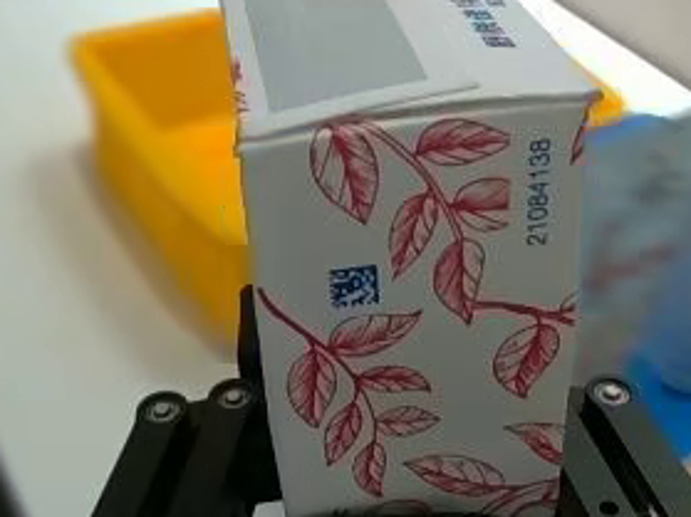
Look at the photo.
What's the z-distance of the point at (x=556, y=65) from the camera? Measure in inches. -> 4.1 inches
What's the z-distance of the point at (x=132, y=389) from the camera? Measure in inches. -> 17.3 inches
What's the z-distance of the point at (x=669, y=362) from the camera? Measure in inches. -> 17.5 inches
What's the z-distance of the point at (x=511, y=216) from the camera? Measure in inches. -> 4.2 inches
